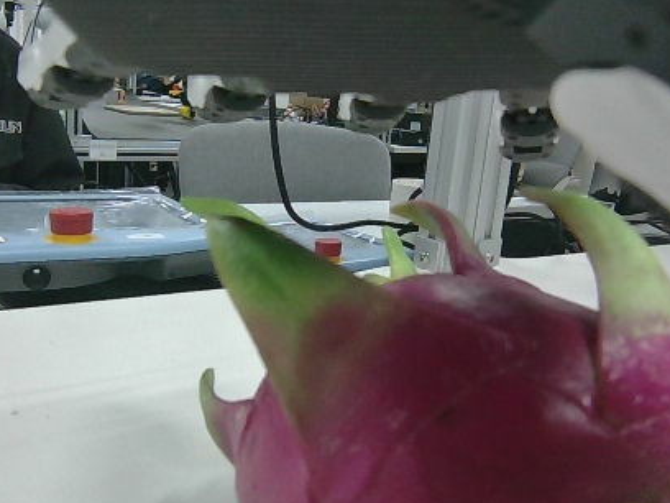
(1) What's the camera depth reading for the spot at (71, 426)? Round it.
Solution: 29 cm, roughly.
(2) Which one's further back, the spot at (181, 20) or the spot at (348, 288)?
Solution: That's the spot at (348, 288).
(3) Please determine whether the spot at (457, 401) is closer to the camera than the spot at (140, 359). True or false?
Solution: true
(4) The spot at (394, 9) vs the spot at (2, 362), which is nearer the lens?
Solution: The spot at (394, 9) is closer to the camera.
